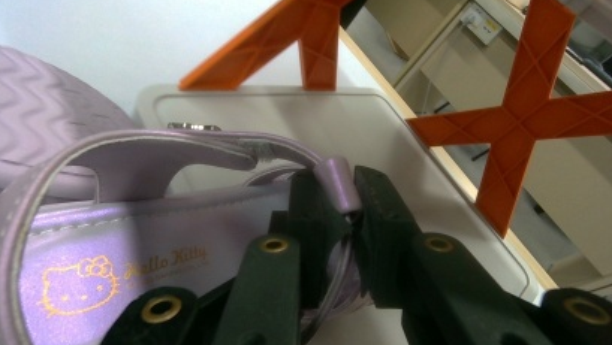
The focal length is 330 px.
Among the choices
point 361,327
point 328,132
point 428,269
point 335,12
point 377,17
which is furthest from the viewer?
point 377,17

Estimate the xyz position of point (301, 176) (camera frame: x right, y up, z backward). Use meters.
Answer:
(-0.002, -0.002, -0.116)

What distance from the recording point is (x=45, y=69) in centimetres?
13.5

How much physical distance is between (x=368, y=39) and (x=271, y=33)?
2081mm

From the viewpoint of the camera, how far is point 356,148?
10.60 inches

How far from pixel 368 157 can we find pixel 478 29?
1468mm

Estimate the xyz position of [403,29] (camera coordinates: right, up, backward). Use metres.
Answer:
(0.494, 0.729, -1.640)

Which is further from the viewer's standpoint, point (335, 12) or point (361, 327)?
point (335, 12)

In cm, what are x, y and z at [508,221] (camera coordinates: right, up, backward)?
(17.9, -4.4, -28.6)

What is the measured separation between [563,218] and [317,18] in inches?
69.54

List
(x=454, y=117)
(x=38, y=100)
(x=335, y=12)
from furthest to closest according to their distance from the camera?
1. (x=454, y=117)
2. (x=335, y=12)
3. (x=38, y=100)

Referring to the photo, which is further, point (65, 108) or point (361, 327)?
point (361, 327)

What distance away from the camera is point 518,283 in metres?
0.266

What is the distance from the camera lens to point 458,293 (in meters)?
0.057

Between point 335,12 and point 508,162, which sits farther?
point 508,162

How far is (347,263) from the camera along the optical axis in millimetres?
90

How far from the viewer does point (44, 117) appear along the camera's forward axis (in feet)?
0.386

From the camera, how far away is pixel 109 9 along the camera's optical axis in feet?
0.781

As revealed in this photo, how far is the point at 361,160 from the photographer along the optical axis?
262mm

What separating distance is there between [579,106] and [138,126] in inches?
11.83

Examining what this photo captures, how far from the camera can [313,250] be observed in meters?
0.079

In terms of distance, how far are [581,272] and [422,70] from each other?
1.241m

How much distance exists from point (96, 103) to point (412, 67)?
1.685 metres
